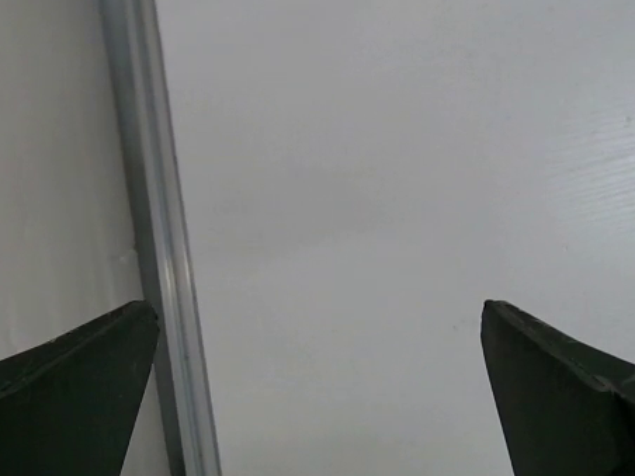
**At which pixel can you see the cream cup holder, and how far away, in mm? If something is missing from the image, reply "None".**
None

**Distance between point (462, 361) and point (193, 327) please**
225 millimeters

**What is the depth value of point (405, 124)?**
398 millimeters

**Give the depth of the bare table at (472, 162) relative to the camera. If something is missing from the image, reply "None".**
380 millimeters

